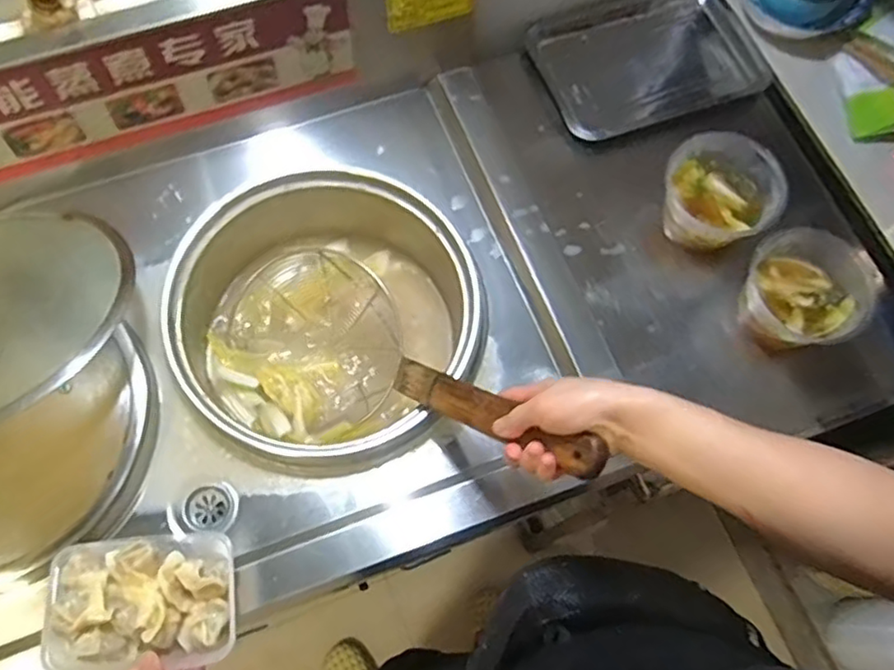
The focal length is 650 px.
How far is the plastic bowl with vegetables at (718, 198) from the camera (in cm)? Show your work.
Endpoints: (664, 191), (788, 191)
True size: about 15.3 cm
Size in the image = 788 - 664 = 124 px
Distance = focal length * true size / size in the image = 650 * 15.3 / 124 = 80.2 cm
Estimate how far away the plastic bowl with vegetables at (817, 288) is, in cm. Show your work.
Endpoints: (741, 290), (880, 290)
True size: about 16.6 cm
Size in the image = 880 - 741 = 139 px
Distance = focal length * true size / size in the image = 650 * 16.6 / 139 = 77.6 cm
